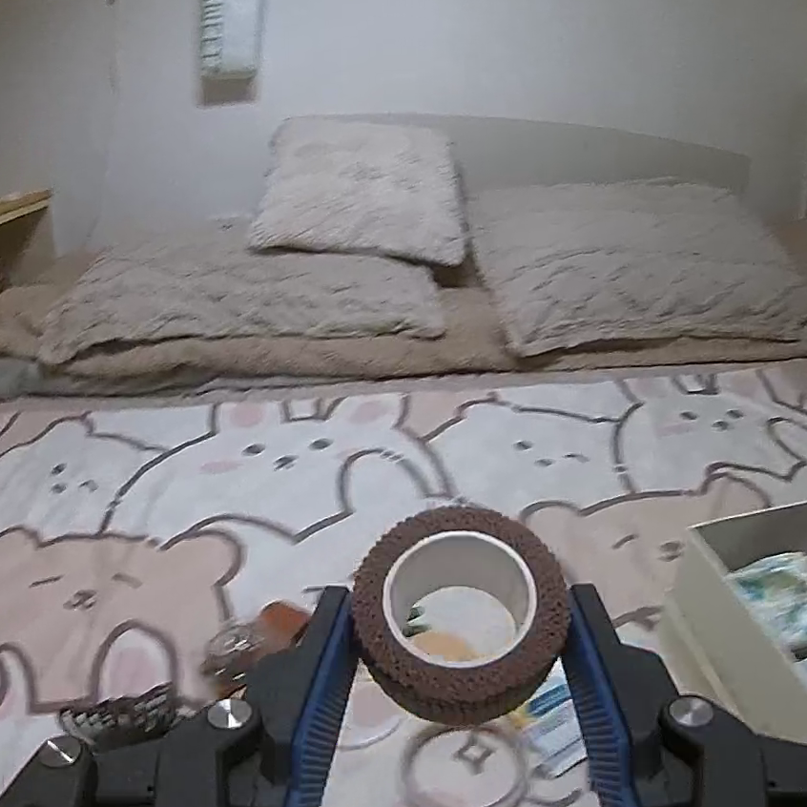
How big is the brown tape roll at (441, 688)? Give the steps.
Physical span ≈ 4.2 cm
Edges: (387, 533), (532, 691)
Apparent span = √((532 - 387)² + (691 - 533)²) = 214 px
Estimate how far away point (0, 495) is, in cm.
56.4
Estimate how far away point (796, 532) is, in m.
0.453
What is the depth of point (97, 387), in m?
0.784
